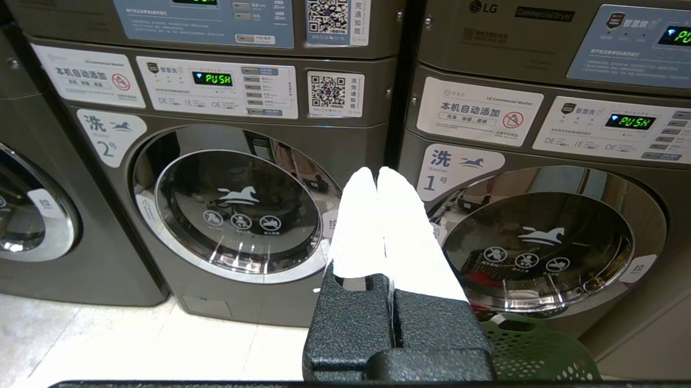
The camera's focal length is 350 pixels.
1. Please report the distance between the lens and the green laundry basket located at (534, 350). Use centimetres.
103.9 cm.
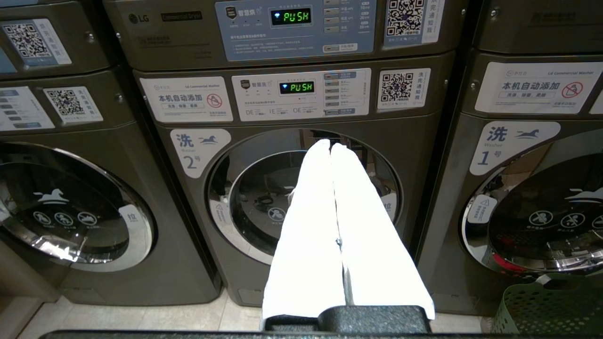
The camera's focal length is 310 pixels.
2. Please report the distance between the lens and the laundry basket located at (551, 308). Use centimetres.
98.4 cm.
